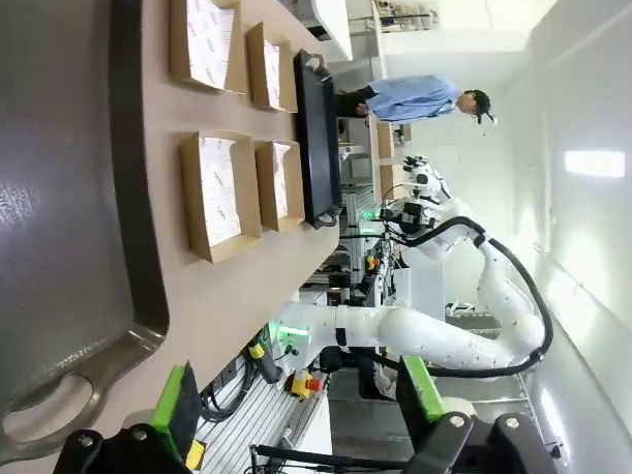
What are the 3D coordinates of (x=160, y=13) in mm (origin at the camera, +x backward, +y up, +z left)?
(-329, 241, 166)

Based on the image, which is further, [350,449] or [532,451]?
[350,449]

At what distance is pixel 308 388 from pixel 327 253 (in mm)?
441

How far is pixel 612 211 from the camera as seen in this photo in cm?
219.3

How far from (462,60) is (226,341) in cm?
435.0

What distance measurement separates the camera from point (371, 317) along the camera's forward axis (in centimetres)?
96.3

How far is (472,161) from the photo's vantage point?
434.1cm

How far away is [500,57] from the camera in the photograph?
11.884ft

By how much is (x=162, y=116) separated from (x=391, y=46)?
4.198 metres

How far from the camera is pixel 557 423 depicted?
9.052 feet

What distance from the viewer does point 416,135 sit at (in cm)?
446.7

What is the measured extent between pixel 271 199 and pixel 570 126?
3382 millimetres

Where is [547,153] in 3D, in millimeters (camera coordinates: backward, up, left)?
(-3327, 875, -2420)

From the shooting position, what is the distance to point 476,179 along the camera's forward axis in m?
4.375

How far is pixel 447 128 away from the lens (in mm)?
4345

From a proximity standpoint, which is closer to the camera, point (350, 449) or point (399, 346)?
point (399, 346)

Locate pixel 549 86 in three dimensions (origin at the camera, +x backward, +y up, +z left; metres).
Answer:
(-3.046, 1.524, -2.359)

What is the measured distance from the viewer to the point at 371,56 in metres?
3.854

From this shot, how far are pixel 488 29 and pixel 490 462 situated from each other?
4640 mm

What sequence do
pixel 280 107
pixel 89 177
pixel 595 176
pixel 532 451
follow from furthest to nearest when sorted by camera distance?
pixel 595 176 → pixel 280 107 → pixel 89 177 → pixel 532 451

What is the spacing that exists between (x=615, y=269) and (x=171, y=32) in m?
3.036

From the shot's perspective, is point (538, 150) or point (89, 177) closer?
point (89, 177)

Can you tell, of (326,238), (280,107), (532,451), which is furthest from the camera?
(326,238)
